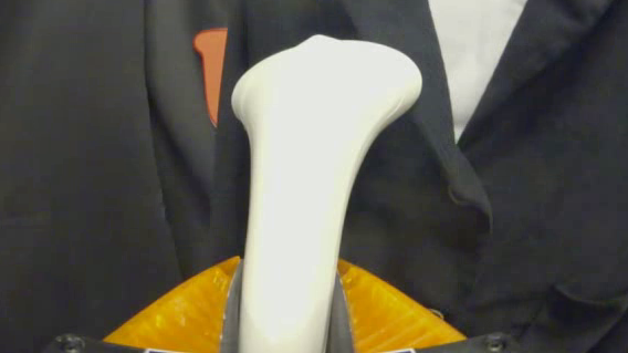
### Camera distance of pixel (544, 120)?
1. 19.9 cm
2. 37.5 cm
1.

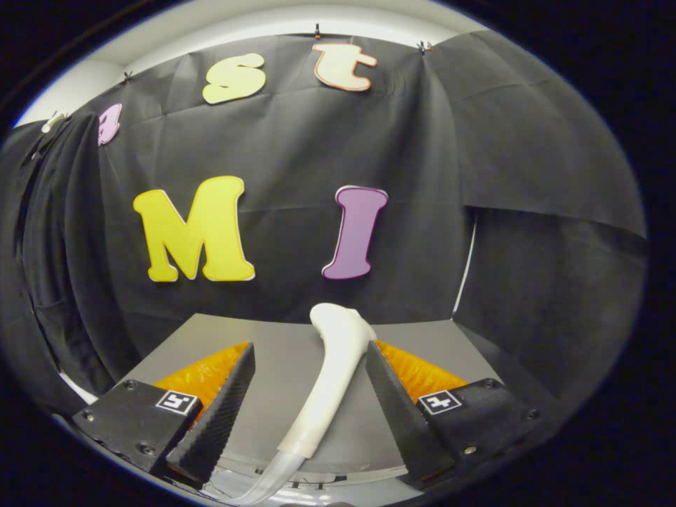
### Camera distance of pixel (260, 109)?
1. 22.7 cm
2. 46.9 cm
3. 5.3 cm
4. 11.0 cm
2.

